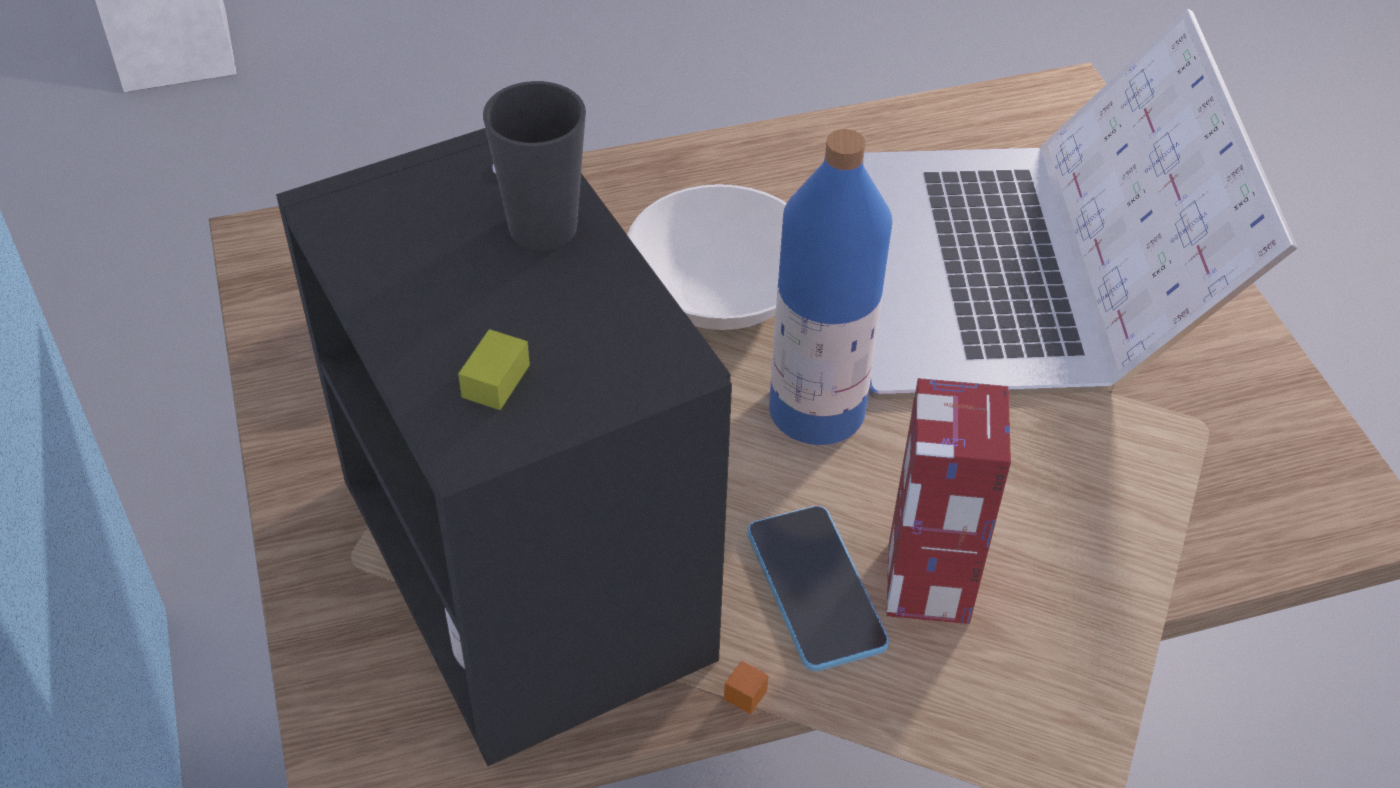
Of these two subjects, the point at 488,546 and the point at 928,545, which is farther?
the point at 928,545

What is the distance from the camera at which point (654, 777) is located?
1.93m

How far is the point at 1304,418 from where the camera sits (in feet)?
4.81

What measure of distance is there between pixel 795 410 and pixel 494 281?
397 mm

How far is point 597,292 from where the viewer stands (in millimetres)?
1091

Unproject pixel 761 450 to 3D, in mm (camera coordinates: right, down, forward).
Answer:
(55, 50, 1431)

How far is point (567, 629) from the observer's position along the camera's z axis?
3.749 feet

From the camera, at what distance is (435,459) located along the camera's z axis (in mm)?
993

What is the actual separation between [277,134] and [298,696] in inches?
64.81

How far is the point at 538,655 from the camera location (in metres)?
1.15

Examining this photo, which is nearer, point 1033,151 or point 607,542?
point 607,542

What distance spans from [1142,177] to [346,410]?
0.79 metres

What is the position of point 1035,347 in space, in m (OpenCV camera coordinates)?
(0.313, -0.043, 1.502)

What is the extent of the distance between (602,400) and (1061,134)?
2.711 ft

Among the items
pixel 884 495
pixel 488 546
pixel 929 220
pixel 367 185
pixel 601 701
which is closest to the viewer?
pixel 488 546

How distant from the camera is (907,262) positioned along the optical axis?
157.6 cm

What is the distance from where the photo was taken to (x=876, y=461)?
142.5cm
